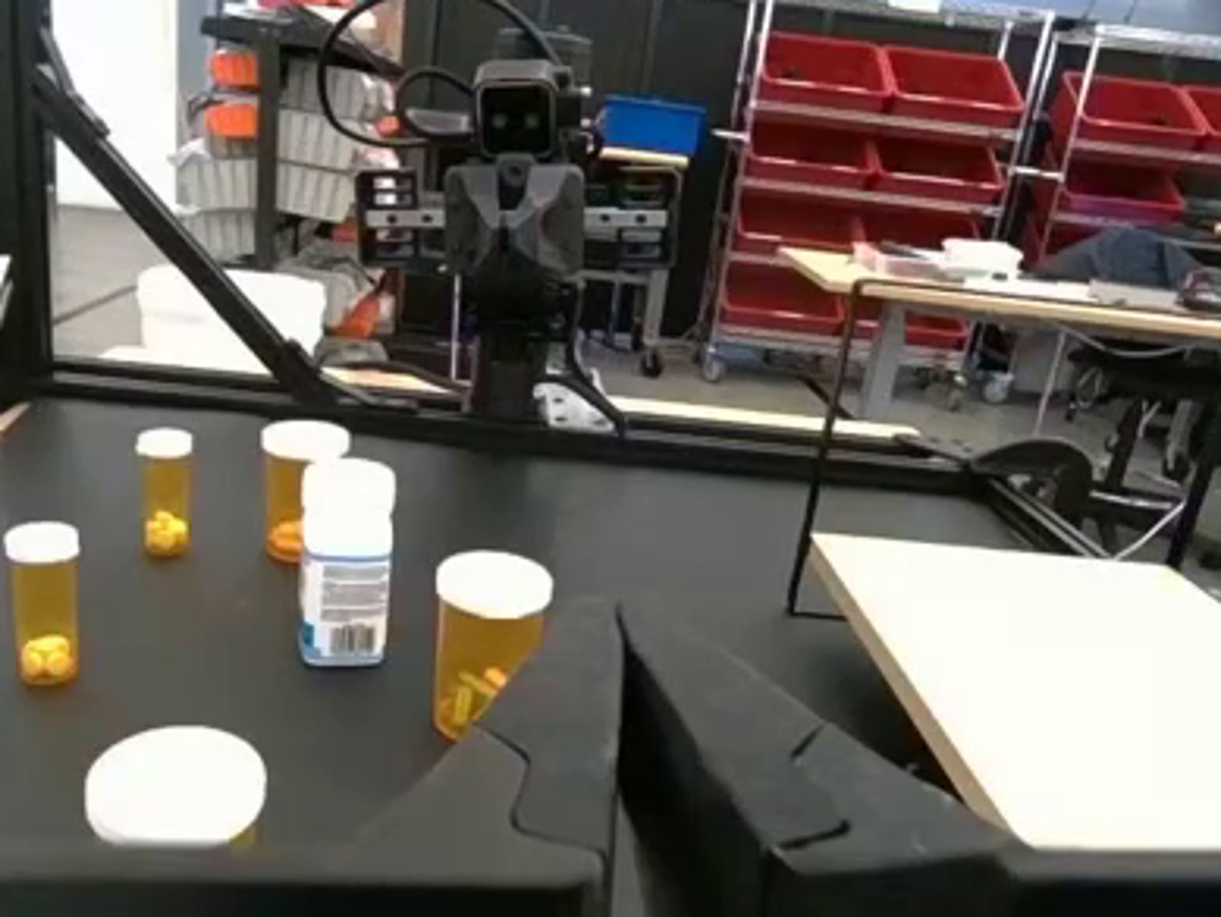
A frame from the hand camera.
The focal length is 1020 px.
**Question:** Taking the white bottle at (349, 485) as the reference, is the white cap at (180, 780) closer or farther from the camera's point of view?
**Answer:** closer

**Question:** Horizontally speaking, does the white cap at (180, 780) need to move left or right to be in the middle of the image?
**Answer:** right

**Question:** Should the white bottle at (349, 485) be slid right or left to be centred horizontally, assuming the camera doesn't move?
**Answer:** right

